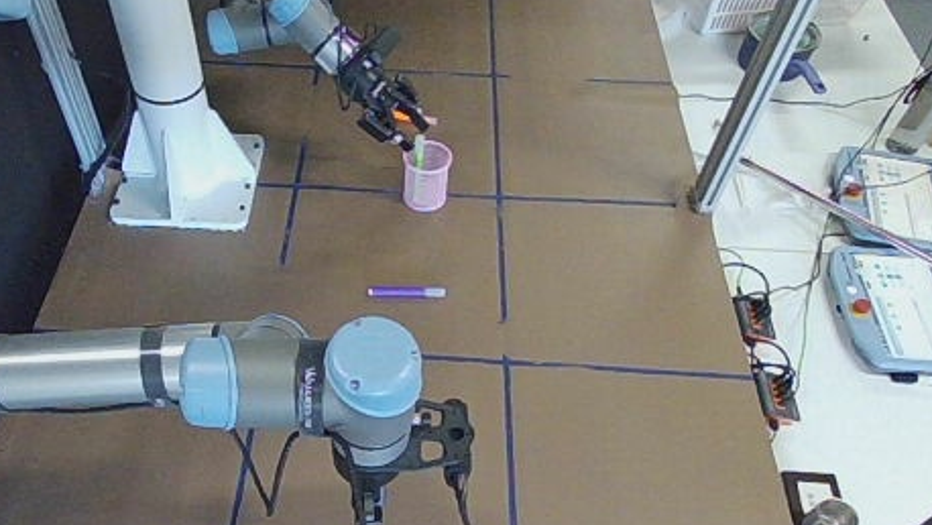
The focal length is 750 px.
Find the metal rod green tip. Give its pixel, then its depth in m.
(918, 251), 1.466 m
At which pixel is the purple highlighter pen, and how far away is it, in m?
(373, 292), 1.321 m
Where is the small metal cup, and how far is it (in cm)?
(831, 521), 109.1 cm
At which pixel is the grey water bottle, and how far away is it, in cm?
(930, 98), 158.3 cm
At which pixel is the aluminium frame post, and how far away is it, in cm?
(796, 3), 110.0 cm
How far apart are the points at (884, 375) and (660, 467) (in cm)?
55.0
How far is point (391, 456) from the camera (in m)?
0.686
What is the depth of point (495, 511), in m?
1.084
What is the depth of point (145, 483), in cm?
111.2
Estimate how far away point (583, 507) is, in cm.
108.8
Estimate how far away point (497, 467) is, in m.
1.127
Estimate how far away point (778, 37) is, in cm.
115.1
